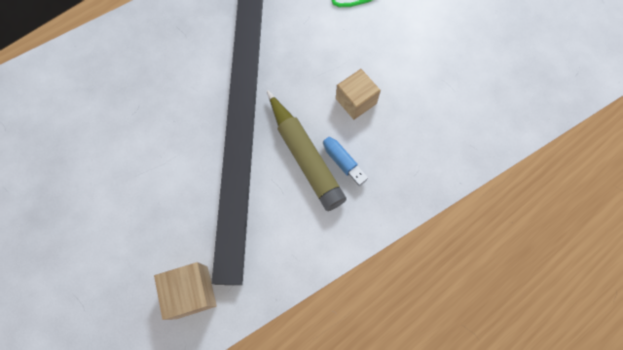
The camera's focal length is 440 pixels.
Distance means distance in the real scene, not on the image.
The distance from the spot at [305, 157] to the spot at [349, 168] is 3.3 centimeters.
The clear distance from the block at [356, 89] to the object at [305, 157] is 3.5 centimeters.
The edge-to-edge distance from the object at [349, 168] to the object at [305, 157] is 0.6 centimeters.
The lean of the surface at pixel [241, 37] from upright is 90 degrees.
